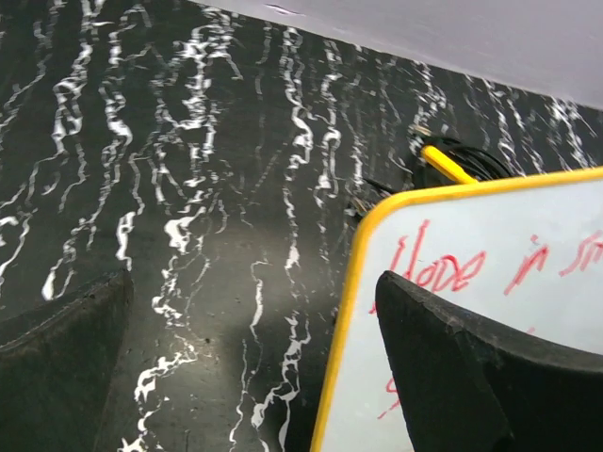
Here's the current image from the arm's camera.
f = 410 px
Depth estimate for the point at (10, 29), please. I need it in cm. Number only. -> 43.9
whether the point at (158, 203) is farther from the viewer than the point at (377, 326) -> Yep.
how far apart the point at (158, 203) and the point at (377, 326)
I need it in cm. Number only. -> 26.9
